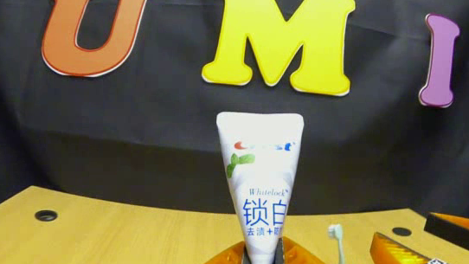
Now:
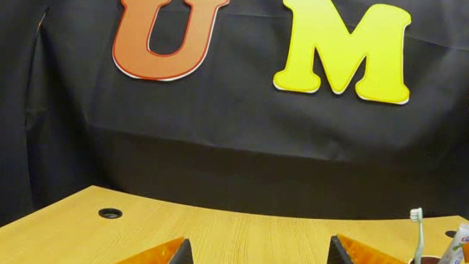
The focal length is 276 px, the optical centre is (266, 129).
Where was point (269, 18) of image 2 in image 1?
[200, 7]
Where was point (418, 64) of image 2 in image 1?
[361, 53]
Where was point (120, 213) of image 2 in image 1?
[56, 215]
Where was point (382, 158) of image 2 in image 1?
[319, 153]
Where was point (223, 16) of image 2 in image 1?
[153, 6]
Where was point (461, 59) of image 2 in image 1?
[410, 48]
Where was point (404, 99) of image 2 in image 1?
[344, 90]
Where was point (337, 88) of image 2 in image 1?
[270, 80]
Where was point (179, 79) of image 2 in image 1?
[106, 74]
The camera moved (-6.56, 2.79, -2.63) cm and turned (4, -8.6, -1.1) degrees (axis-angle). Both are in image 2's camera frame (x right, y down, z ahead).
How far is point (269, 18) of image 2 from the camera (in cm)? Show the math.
In image 1: (200, 7)
Lens distortion: too large to triangulate
Depth ~ 62.5 cm
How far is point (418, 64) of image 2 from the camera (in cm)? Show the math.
In image 1: (361, 53)
Lens distortion: too large to triangulate
Depth ~ 61.3 cm
